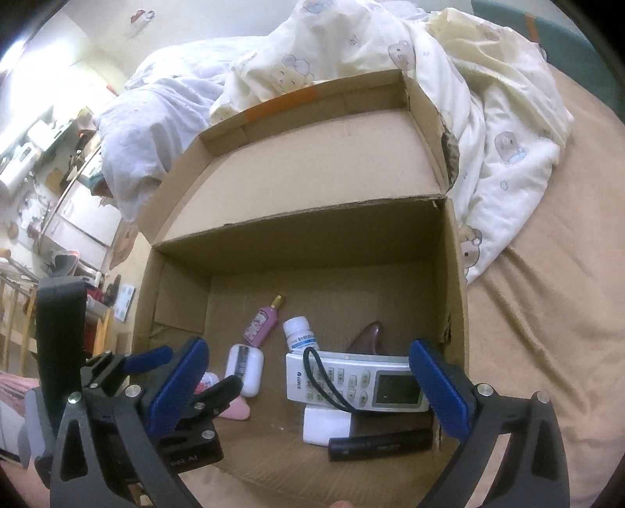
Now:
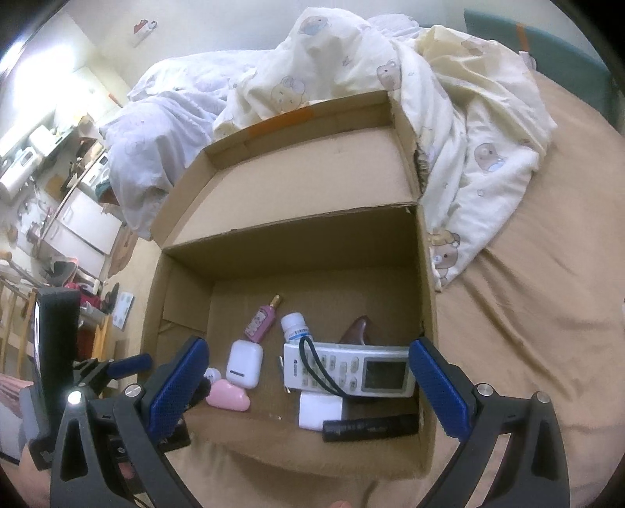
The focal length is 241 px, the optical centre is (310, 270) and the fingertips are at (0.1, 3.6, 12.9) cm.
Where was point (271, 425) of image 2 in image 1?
[273, 438]
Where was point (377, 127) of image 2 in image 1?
[390, 110]
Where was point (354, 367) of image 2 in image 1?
[365, 381]
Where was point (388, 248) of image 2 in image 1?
[406, 245]
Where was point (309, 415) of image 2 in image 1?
[314, 430]
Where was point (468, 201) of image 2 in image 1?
[491, 193]
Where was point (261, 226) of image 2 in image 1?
[261, 219]
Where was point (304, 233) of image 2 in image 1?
[310, 228]
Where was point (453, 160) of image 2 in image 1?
[473, 148]
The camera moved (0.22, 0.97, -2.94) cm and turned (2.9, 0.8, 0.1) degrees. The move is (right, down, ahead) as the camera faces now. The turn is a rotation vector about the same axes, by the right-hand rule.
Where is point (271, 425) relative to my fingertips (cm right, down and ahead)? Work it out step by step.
In image 1: (273, 438)
Lens distortion: too large to triangulate
Depth ≈ 20.7 cm
Right of the camera ≈ -4.0 cm
Down from the camera ≈ 15.9 cm
Offset = (right, down, depth) - fingertips = (-4.0, 15.9, 20.7) - (0.1, 3.6, 12.9) = (-4.1, 12.3, 7.8) cm
Between the fingers? no
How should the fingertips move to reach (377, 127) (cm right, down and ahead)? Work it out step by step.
In image 1: (390, 110)
Lens distortion: too large to triangulate
Depth ≈ 25.6 cm
Right of the camera ≈ 8.4 cm
Down from the camera ≈ -18.0 cm
Offset = (right, down, depth) - fingertips = (8.4, -18.0, 25.6) - (0.1, 3.6, 12.9) = (8.3, -21.6, 12.7) cm
Between the fingers? no
